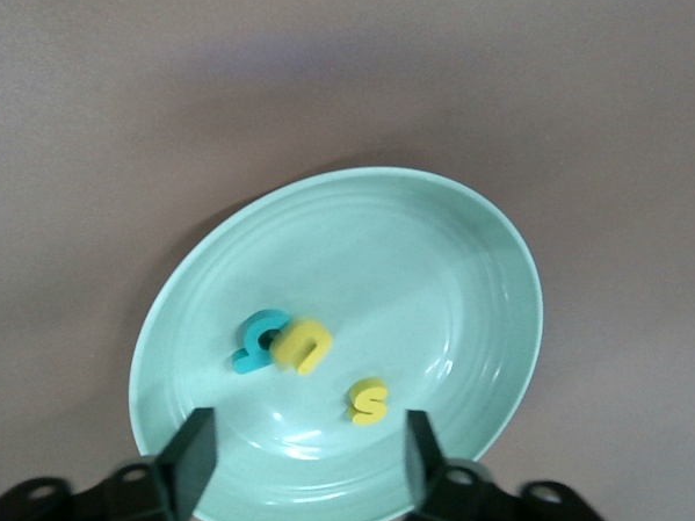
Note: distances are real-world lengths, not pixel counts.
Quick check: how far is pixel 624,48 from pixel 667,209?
Around 10.5 cm

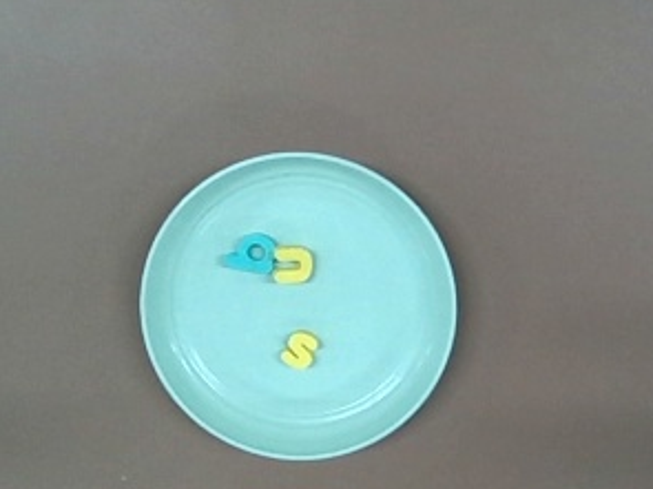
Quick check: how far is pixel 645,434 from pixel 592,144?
Around 20.1 cm

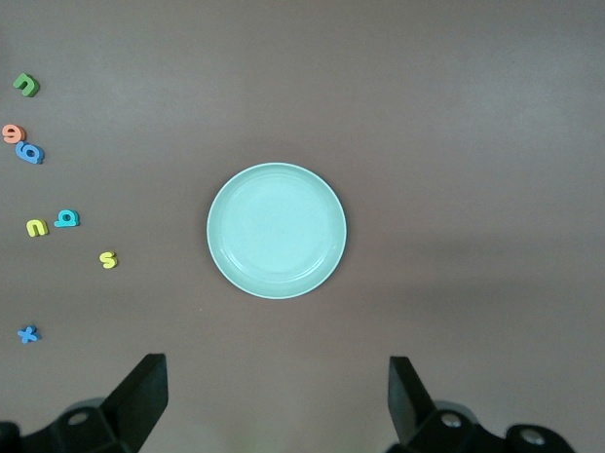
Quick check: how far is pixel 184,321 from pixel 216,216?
Around 18.3 cm

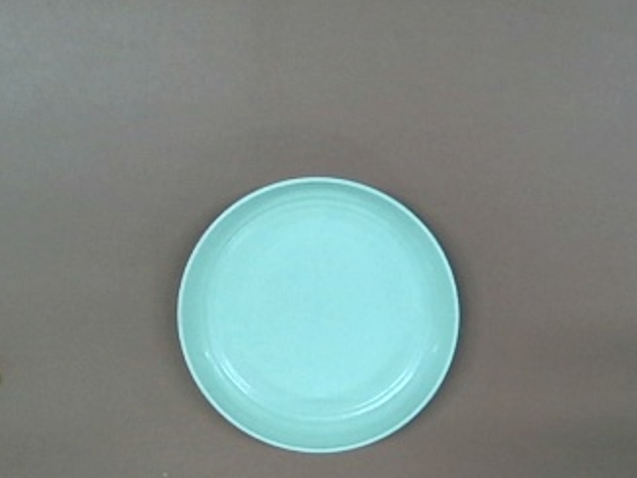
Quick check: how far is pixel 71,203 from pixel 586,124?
Around 37.3 cm

